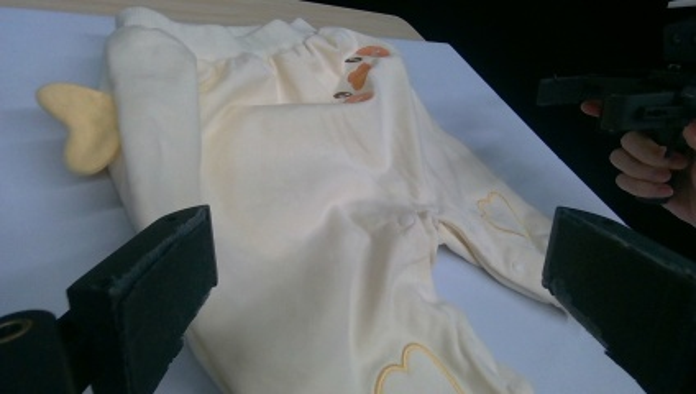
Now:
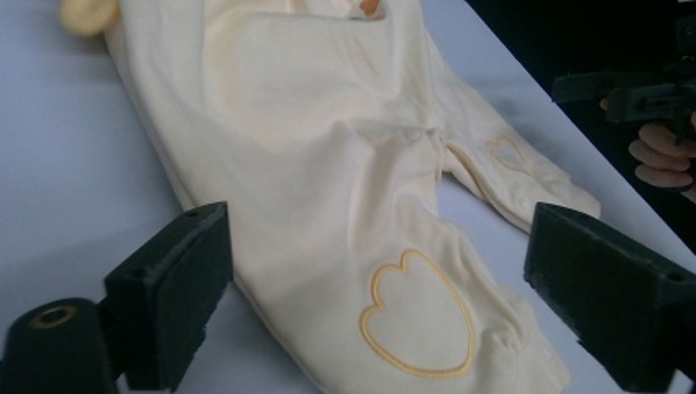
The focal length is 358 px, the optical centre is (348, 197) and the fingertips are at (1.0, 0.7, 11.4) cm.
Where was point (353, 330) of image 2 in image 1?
out of view
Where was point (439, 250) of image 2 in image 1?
[438, 340]
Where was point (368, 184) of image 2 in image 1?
[366, 279]
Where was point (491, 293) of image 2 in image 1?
[490, 383]
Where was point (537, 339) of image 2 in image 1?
out of view
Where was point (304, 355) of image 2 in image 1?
out of view
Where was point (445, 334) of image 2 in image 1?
out of view
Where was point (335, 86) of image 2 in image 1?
[329, 171]
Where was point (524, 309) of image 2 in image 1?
[523, 392]
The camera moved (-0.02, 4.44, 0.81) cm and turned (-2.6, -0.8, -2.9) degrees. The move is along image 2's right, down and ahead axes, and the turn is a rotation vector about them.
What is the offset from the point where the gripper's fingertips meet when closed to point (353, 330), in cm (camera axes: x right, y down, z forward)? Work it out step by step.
In image 1: out of view, so can't triangulate
Depth by eye ≈ 14.0 cm
Right of the camera = (x − centre x) × depth ÷ focal length = (353 − 348) × 14.0 ÷ 358 = 0.2 cm
Down from the camera = (y − centre y) × depth ÷ focal length = (330 − 197) × 14.0 ÷ 358 = 5.2 cm
From the fingertips = (right, down, depth) − fingertips = (0.2, 5.2, 14.0) − (1.0, 0.7, 11.4) = (-0.8, 4.5, 2.6) cm
Between the fingers? no
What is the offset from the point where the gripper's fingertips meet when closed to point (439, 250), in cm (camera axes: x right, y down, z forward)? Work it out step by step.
In image 1: (438, 340)
Lens distortion: small
Without the rotation = (438, 340) rotated by (2.6, 0.8, 2.9) degrees = (435, 326)
Parallax in y = 326 − 250 = 76 px
Pixels from centre = 326 − 197 = 129 px
Depth = (focal length × move down − pixels from centre × move ahead) ÷ parallax = (358 × 4.44 − 129 × 0.81) ÷ 76 = (1589.52 − 104.49) ÷ 76 = 1485.03 ÷ 76 = 19.5 cm
Right of the camera = (x − centre x) × depth ÷ focal length = (439 − 348) × 19.5 ÷ 358 = 5.0 cm
Down from the camera = (y − centre y) × depth ÷ focal length = (250 − 197) × 19.5 ÷ 358 = 2.9 cm
From the fingertips = (right, down, depth) − fingertips = (5.0, 2.9, 19.5) − (1.0, 0.7, 11.4) = (4.0, 2.2, 8.1) cm
Between the fingers? no
